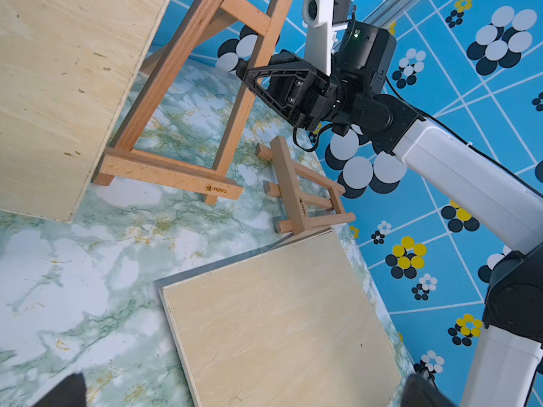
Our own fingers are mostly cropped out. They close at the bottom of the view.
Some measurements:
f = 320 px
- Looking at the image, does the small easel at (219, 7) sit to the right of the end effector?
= No
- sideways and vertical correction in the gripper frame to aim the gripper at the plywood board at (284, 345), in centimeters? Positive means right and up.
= 7.1, -29.8
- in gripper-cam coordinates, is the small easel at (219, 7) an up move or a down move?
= up
